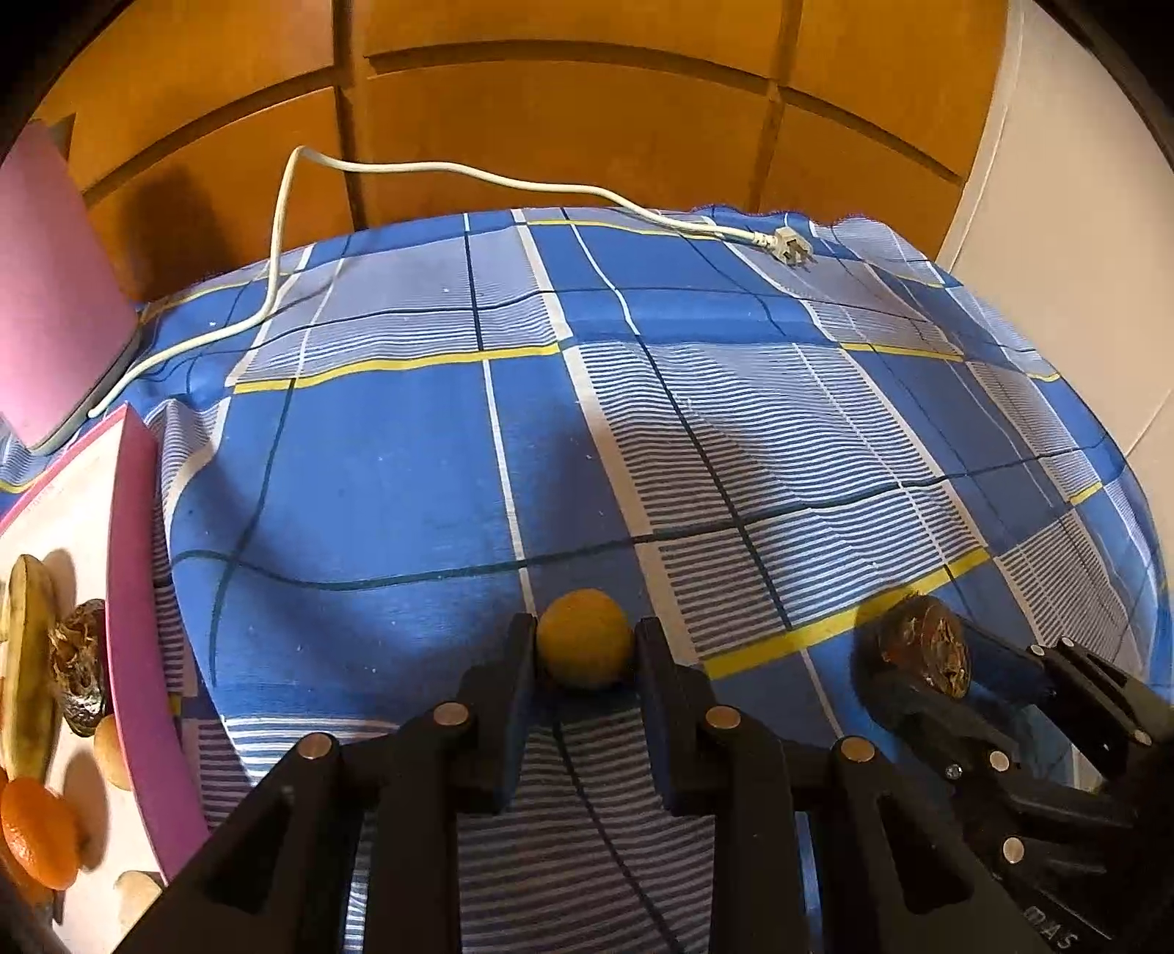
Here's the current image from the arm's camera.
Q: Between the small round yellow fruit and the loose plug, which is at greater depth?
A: loose plug
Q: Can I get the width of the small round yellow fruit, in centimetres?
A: 2.4
